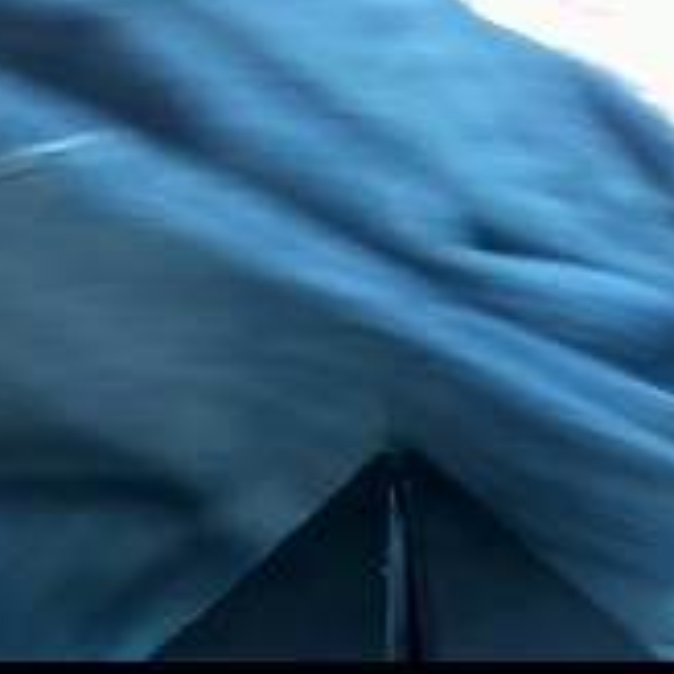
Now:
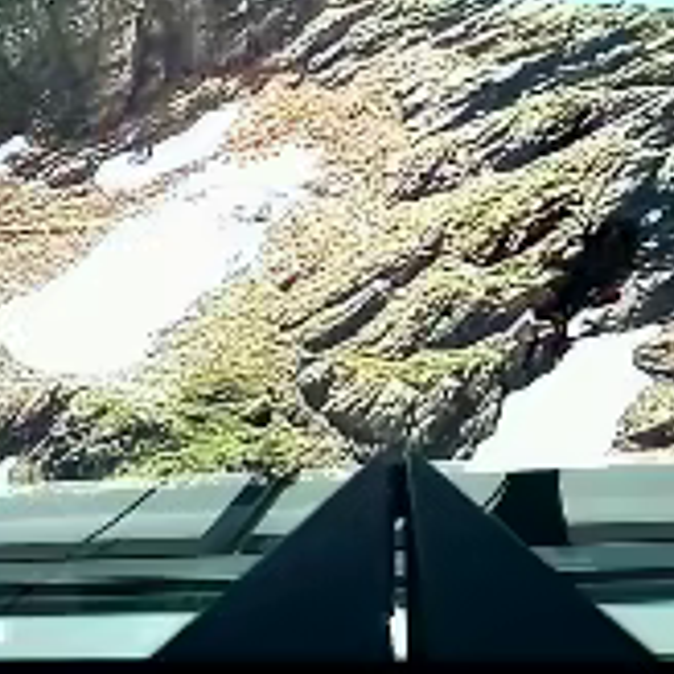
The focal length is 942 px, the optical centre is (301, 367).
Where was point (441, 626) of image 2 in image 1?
on the gripper
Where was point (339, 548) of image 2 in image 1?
on the gripper
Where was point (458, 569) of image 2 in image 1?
on the gripper
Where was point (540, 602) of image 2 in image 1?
on the gripper
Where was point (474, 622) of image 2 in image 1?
on the gripper
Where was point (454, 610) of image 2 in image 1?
on the gripper
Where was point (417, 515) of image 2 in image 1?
on the gripper
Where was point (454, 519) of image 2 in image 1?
on the gripper
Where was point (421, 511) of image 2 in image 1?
on the gripper
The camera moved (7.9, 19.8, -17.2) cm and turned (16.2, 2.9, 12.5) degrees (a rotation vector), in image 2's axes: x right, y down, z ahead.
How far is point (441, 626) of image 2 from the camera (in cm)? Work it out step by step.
In image 1: it moves with the camera, so can't triangulate
Depth ~ 11.6 cm
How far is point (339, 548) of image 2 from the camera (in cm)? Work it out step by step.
In image 1: it moves with the camera, so can't triangulate
Depth ~ 12.5 cm
